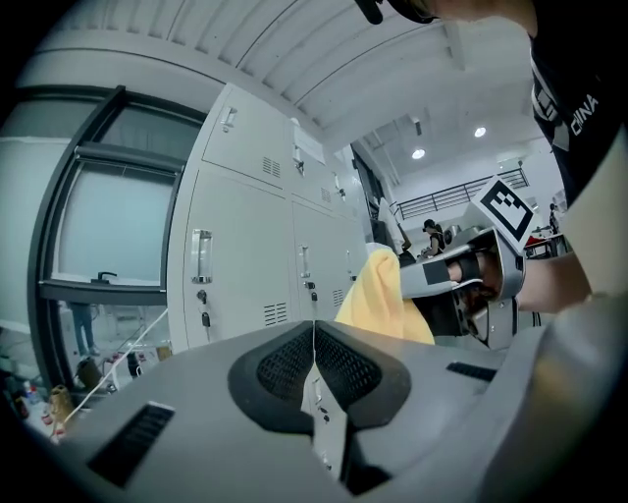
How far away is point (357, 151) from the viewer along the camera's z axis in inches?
161.26

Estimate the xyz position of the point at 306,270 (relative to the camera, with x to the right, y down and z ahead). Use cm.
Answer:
(-2.1, 7.3, 48.0)

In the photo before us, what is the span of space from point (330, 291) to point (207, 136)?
0.639m

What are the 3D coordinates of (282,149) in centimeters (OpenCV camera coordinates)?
(-11.8, -37.6, 49.9)

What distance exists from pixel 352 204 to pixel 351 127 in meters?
1.206

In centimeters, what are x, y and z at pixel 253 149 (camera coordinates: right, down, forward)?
(-18.8, -31.3, 40.2)

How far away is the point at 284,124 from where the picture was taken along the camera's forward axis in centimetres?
53.8

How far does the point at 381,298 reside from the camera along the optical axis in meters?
0.124

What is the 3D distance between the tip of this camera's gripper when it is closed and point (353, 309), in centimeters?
4.9

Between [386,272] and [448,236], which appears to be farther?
[448,236]

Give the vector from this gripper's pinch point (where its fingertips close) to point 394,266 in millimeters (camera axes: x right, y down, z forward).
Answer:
(67, -37, 16)

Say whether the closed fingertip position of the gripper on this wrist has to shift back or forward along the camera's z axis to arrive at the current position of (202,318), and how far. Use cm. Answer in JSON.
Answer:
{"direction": "forward", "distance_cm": 11.2}

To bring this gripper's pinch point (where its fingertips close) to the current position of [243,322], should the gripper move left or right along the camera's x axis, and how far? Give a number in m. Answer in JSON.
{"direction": "left", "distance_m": 0.165}

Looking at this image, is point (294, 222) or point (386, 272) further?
point (294, 222)

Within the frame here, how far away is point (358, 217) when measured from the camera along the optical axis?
91.4 centimetres

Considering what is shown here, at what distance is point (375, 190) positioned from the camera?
15.952 ft

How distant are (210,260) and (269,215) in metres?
0.202

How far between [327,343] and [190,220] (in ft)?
1.088

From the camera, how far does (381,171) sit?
5.001 meters

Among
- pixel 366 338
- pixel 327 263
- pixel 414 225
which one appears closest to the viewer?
pixel 366 338

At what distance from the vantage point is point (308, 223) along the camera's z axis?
53.2 cm

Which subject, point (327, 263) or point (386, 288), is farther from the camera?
point (327, 263)

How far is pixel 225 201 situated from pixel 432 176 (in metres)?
7.613

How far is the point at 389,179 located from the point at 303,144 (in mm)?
6561

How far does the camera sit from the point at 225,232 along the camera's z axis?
0.307 m

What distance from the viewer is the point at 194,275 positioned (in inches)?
9.61

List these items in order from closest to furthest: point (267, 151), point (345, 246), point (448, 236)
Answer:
1. point (448, 236)
2. point (267, 151)
3. point (345, 246)
